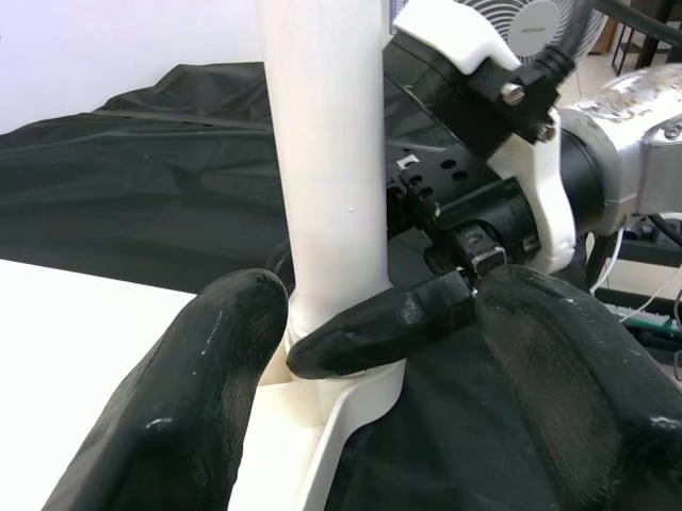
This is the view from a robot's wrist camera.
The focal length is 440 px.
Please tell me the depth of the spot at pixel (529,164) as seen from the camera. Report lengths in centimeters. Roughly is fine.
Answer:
14 centimeters
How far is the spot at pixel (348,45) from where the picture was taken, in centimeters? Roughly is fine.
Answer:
12 centimeters
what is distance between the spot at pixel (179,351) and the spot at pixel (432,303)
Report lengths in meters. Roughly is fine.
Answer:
0.09 meters
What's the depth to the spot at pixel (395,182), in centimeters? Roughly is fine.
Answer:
18 centimeters
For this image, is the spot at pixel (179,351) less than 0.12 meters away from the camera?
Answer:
Yes
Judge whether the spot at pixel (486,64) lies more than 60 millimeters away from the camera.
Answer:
Yes
